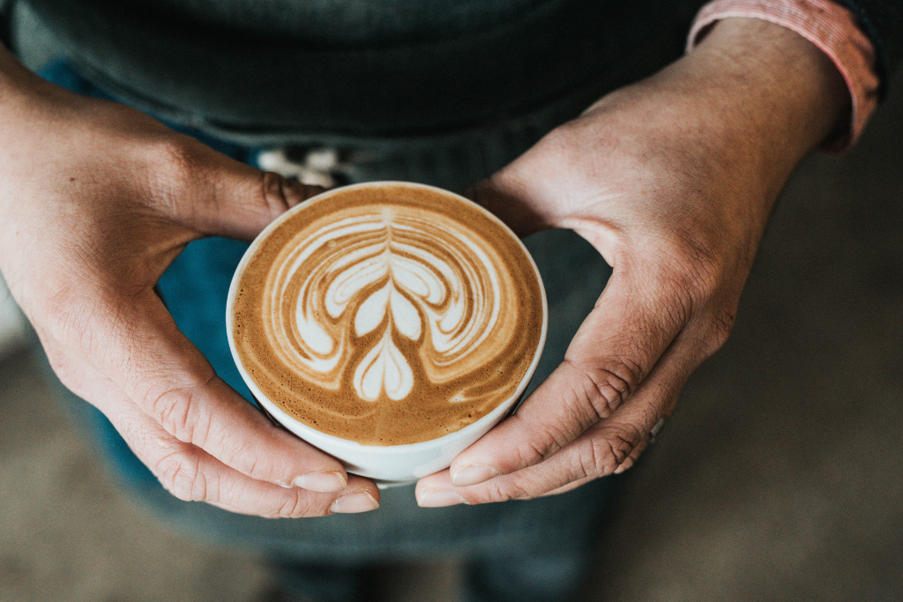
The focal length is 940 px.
1. How far is the white ceramic cup from where the picture was taken in millimeters? Roughly is fine. Just the number.
286
2. How far back from the lens is point (632, 338) in millimeters? Roughly is fine. Just the number.
307
3. How far is point (653, 271) located from the white ceramic cup located at (388, 455) in millimeters? Roughly is fine. Just the number.
106
4. What's the distance to point (522, 211) from the camera position in millimeters? Roughly is fine. Just the number.
343
